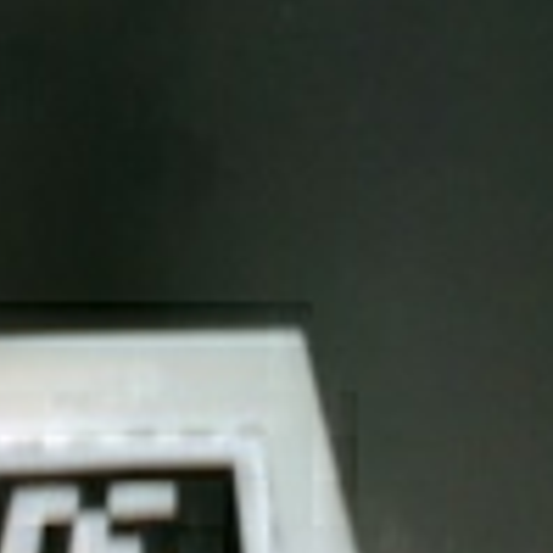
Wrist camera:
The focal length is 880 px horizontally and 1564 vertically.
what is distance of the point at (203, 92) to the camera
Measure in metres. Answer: 0.128 m
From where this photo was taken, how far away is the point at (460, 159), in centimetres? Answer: 13.4 cm
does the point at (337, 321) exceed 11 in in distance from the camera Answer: nope
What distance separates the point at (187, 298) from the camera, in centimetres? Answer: 13.3 cm
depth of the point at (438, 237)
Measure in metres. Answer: 0.136 m
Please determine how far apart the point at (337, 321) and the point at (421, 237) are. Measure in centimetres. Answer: 1.4 cm
